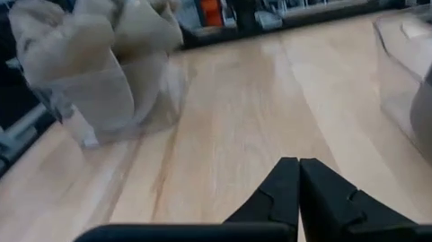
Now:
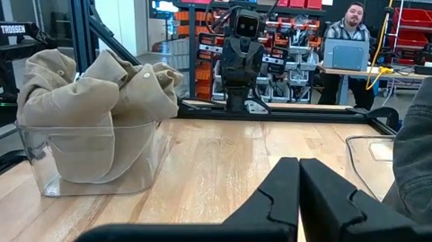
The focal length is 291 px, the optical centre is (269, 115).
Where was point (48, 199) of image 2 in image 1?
[89, 150]
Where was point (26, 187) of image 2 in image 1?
[66, 144]
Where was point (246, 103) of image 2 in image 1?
[257, 16]
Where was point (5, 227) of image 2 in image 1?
[58, 180]
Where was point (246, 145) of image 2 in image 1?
[266, 62]
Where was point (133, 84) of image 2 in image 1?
[126, 16]
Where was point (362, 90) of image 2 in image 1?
out of view
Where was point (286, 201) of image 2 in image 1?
on the gripper
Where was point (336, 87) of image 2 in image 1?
out of view
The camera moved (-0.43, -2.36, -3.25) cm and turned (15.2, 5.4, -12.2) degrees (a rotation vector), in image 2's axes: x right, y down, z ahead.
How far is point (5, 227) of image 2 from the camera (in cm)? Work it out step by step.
Same point in image 1: (58, 180)
Lens distortion: small
Without the rotation = (58, 180) rotated by (-15.2, -5.4, 12.2) degrees = (-27, 217)
Disparity in x = -27 - 5 = -32 px
Pixels from centre = -27 - 269 = -296 px
Depth = (focal length * move right - pixels from centre * move ahead) / disparity = (291 * (-0.43) - (-296) * (-3.25)) / (-32) = (-125.13 - 962) / (-32) = -1087.13 / (-32) = 34.0 cm
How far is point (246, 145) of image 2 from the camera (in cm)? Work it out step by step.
Same point in image 1: (266, 62)
Lens distortion: small
Without the rotation = (266, 62) rotated by (-15.2, -5.4, 12.2) degrees = (242, 137)
Disparity in y = 137 - 145 = -8 px, too small to triangulate
Depth ≈ 61.6 cm
